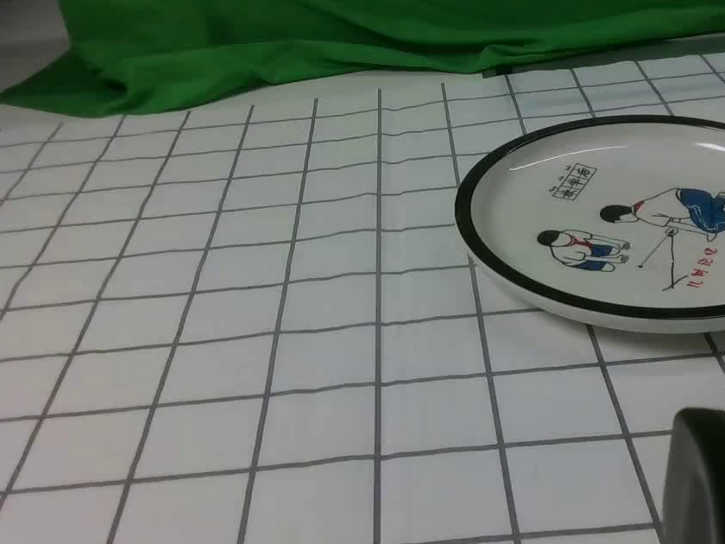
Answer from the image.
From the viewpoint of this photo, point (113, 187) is 519mm away.
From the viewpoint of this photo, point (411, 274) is 398mm away.
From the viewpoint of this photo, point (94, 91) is 644mm away.
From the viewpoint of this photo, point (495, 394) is 322mm away.
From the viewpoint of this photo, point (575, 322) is 350mm away.
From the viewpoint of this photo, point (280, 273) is 415mm away.
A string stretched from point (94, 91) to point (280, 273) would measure 319mm.
